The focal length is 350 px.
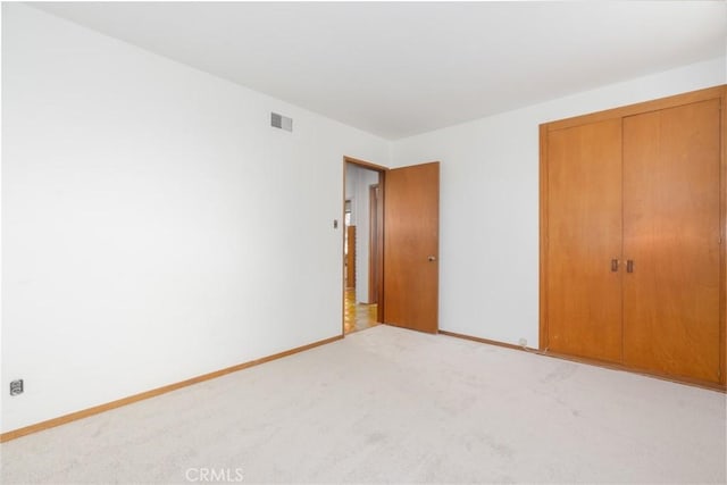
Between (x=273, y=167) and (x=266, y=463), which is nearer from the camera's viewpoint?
(x=266, y=463)

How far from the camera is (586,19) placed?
2229 millimetres

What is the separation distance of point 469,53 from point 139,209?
2.70m

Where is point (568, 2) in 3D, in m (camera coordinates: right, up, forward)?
(1.22, 1.43, 2.07)

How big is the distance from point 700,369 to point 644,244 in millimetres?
1048

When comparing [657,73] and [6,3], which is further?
[657,73]

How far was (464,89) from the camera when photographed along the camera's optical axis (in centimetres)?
322

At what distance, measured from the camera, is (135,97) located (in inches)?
98.8

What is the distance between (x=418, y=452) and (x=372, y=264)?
414cm

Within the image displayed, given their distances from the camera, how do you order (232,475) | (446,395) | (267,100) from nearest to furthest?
(232,475), (446,395), (267,100)

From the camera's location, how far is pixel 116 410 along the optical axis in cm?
237

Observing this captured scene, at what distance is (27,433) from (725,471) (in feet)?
12.5

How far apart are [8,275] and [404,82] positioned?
3101 mm

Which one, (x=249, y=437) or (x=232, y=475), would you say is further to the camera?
(x=249, y=437)

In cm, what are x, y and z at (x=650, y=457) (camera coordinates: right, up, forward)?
(153, -114, 185)

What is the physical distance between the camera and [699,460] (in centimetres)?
182

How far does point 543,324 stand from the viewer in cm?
355

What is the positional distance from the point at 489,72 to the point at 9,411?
4020 mm

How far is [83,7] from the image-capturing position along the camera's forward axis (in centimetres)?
210

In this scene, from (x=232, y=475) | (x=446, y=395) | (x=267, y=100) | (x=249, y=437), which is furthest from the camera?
(x=267, y=100)

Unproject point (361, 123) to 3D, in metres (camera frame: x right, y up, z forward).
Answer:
(-0.02, 1.43, 4.17)

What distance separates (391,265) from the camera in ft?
15.7

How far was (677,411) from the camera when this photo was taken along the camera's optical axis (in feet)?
7.70
